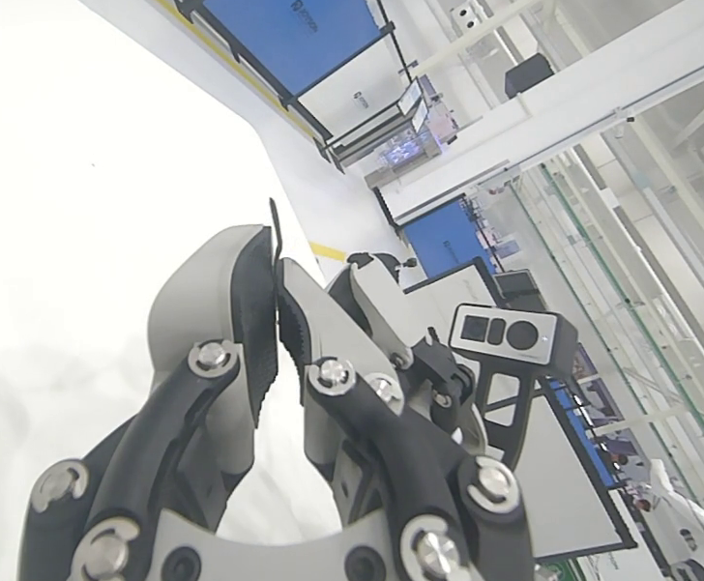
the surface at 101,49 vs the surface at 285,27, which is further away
the surface at 285,27

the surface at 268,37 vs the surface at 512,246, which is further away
the surface at 512,246

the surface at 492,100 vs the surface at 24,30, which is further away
the surface at 492,100

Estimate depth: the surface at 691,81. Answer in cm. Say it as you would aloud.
two hundred seventy-eight centimetres

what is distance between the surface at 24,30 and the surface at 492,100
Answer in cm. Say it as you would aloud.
four hundred fifty-four centimetres

